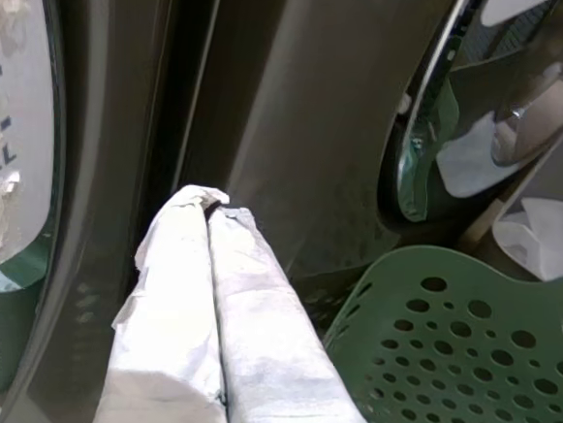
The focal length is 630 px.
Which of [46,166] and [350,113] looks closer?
[46,166]

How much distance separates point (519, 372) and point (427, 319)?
7.9cm

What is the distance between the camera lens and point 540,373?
0.537 meters

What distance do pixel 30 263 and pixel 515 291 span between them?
418 mm

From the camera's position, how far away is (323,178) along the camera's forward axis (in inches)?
12.80

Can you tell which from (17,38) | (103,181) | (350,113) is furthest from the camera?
(350,113)

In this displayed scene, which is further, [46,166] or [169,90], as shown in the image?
[169,90]

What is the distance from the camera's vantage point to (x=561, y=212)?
30.59 inches

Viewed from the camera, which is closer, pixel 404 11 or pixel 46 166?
pixel 46 166

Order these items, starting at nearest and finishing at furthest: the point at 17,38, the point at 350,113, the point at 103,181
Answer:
the point at 17,38
the point at 103,181
the point at 350,113

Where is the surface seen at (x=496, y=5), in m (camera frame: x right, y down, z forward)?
(0.080, -0.079, 0.272)

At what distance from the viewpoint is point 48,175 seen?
15.7 cm

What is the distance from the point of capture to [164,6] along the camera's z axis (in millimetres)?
178

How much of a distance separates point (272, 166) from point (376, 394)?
1.330 ft

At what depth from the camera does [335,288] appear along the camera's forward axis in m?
0.482

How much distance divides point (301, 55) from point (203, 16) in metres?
0.041

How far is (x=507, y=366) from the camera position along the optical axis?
1.797ft

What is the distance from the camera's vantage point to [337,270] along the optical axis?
1.489 ft

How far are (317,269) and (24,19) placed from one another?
1.054ft

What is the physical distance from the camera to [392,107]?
299 millimetres

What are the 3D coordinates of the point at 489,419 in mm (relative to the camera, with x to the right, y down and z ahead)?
(177, 183, 588)

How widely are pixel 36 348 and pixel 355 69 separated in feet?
0.541

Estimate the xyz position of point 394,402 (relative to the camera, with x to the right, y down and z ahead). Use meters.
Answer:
(0.104, 0.184, 0.627)
